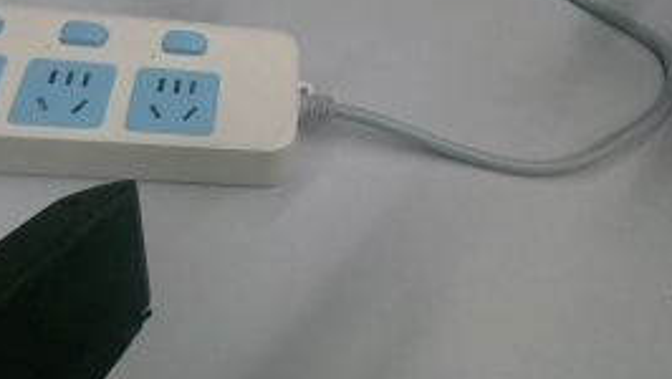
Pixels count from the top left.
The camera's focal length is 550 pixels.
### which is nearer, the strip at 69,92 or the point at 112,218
The point at 112,218

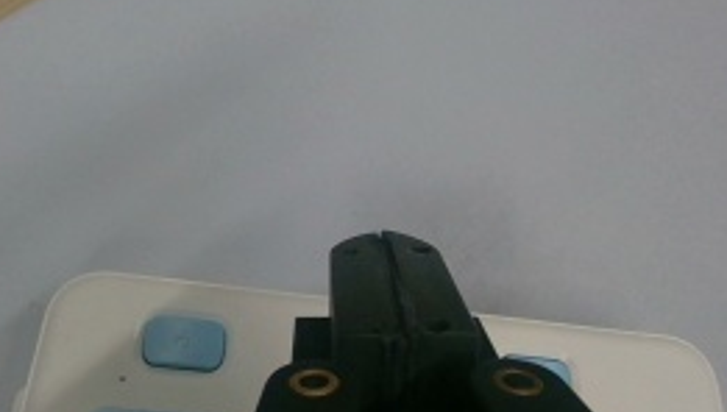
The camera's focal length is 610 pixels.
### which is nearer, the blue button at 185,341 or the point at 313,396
The point at 313,396

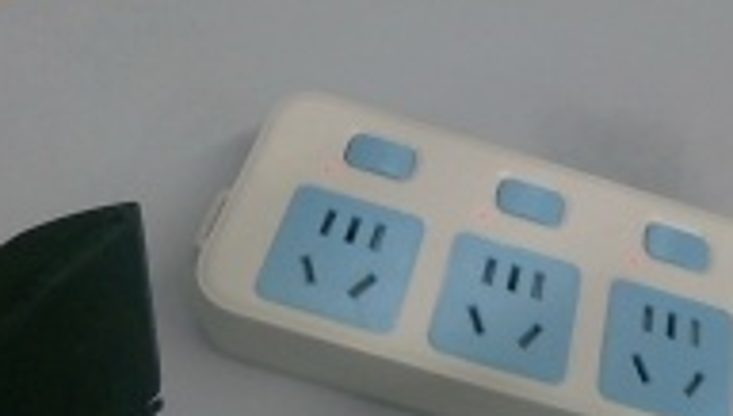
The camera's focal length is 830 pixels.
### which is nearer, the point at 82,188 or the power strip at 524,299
The power strip at 524,299

